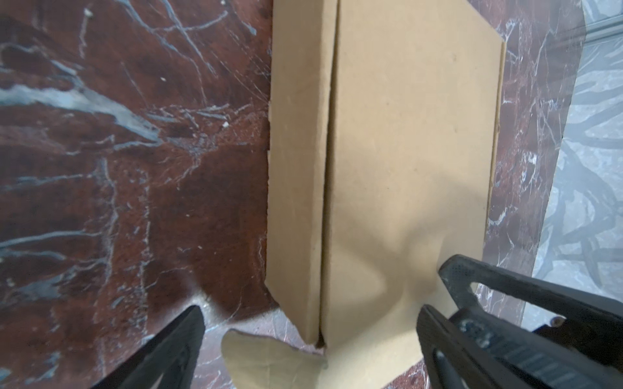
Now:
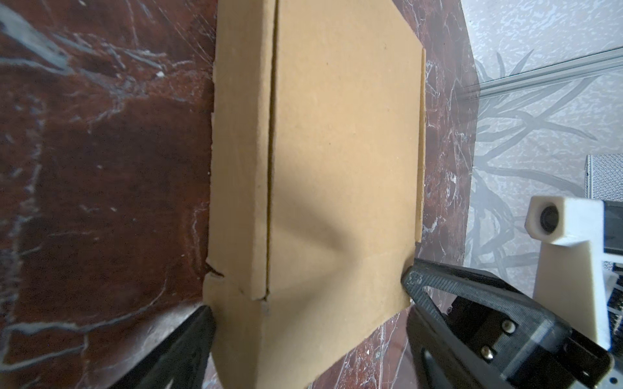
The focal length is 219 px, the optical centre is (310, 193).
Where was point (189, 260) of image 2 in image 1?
[257, 280]
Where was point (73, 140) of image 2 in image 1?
[168, 198]
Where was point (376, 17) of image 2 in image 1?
[443, 20]
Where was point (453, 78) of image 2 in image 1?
[545, 31]
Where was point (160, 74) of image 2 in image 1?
[225, 124]
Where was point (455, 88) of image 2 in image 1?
[546, 43]
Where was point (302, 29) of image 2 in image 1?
[358, 73]
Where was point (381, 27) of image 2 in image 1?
[449, 28]
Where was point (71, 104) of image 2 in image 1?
[164, 169]
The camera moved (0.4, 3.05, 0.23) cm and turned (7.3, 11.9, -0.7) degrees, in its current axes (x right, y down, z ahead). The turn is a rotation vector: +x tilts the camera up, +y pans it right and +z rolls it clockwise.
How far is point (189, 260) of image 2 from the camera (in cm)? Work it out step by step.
Match in image 1: (257, 280)
Lens distortion: small
Corrected for the turn = (257, 280) rotated by (-7.3, -11.9, 0.7) degrees = (199, 322)
Disparity in y = 322 - 260 = 62 px
Pixels from centre = 322 - 193 = 129 px
Depth = (focal length * move down - pixels from centre * move ahead) / disparity = (219 * 3.05 - 129 * 0.23) / 62 = (667.95 - 29.67) / 62 = 638.28 / 62 = 10.3 cm
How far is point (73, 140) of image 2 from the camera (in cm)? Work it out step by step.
Match in image 1: (168, 198)
Lens distortion: small
Corrected for the turn = (168, 198) rotated by (-7.3, -11.9, 0.7) degrees = (89, 227)
Disparity in y = 227 - 140 = 87 px
Pixels from centre = 227 - 193 = 34 px
Depth = (focal length * move down - pixels from centre * move ahead) / disparity = (219 * 3.05 - 34 * 0.23) / 87 = (667.95 - 7.82) / 87 = 660.13 / 87 = 7.6 cm
